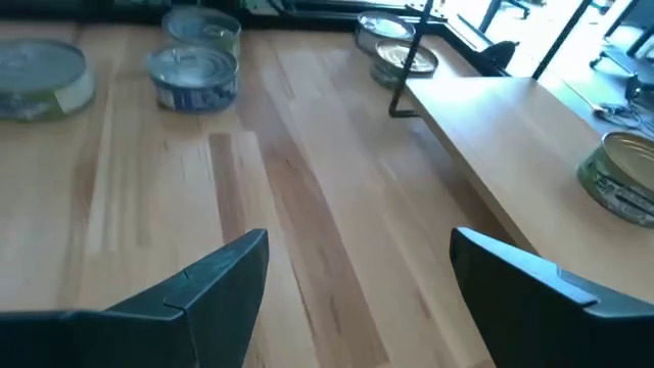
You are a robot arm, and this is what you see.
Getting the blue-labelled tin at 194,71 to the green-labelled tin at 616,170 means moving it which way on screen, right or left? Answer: Right
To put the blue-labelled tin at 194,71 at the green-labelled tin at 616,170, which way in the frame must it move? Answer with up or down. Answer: Down
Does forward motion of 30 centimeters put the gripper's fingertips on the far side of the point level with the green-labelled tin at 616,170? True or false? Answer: True
